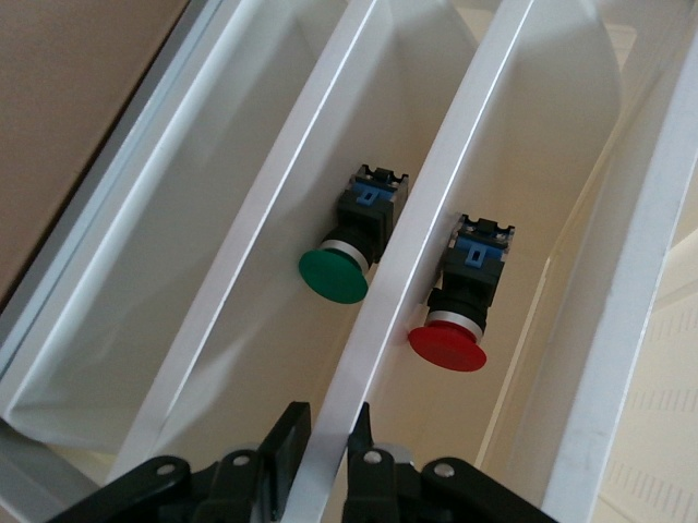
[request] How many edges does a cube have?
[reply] Twelve edges
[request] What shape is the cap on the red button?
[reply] Round, like a mushroom head
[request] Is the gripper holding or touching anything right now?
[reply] It doesn't appear to be holding anything
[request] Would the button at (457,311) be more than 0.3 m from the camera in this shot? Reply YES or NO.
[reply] NO
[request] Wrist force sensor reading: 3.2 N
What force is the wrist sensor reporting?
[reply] The wrist force sensor reads 3.2 N.
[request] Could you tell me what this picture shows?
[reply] A gripper is poised over a pale tray with long compartments, two of which each hold a push button, one green and one red.
